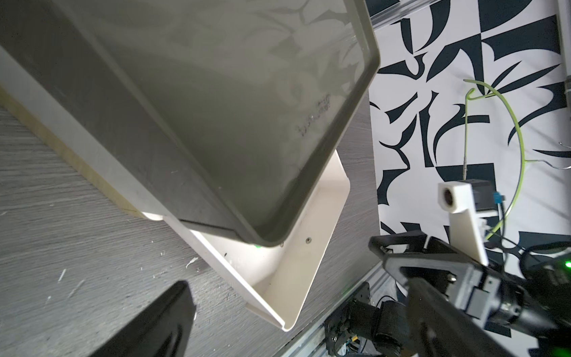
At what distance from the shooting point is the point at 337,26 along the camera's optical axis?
160 mm

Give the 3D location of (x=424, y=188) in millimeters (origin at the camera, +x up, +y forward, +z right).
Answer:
(-27, 695, 438)

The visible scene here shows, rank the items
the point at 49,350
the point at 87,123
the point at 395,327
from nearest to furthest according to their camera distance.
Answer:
the point at 87,123
the point at 49,350
the point at 395,327

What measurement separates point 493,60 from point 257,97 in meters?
0.764

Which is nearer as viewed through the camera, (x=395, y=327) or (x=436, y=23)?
(x=395, y=327)

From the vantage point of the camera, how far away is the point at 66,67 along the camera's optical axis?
7.3cm

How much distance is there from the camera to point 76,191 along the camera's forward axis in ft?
0.703

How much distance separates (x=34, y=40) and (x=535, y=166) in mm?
819

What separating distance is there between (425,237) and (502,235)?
1.602 feet

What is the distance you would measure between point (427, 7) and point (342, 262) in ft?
2.451

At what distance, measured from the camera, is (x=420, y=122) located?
27.01 inches

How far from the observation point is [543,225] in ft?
1.709

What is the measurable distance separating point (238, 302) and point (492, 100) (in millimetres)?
743

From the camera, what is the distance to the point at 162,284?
26.3 centimetres

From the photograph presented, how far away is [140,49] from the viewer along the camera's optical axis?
71 millimetres

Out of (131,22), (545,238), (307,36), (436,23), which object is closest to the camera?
(131,22)

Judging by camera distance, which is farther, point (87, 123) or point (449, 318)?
point (87, 123)

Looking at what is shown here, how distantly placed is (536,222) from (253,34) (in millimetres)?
774

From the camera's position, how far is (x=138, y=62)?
70mm

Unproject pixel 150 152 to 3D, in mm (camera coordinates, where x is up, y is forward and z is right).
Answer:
(9, 84, -49)

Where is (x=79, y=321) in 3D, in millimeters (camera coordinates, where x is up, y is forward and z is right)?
(-118, 216, -182)

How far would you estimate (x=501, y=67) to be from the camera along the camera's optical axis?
0.545 m

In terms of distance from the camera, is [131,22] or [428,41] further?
[428,41]
